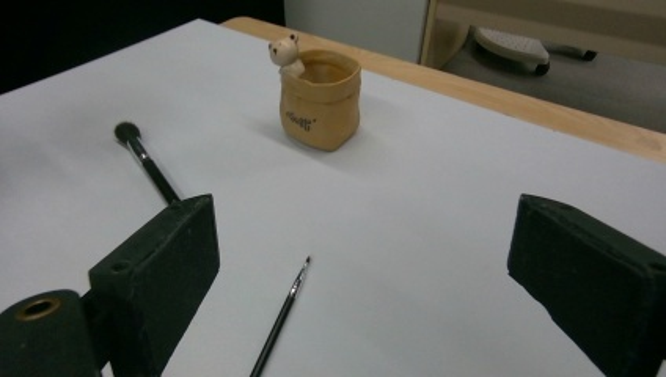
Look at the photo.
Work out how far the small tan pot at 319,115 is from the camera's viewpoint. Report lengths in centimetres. 32.2
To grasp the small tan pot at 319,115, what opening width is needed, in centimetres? 7.5
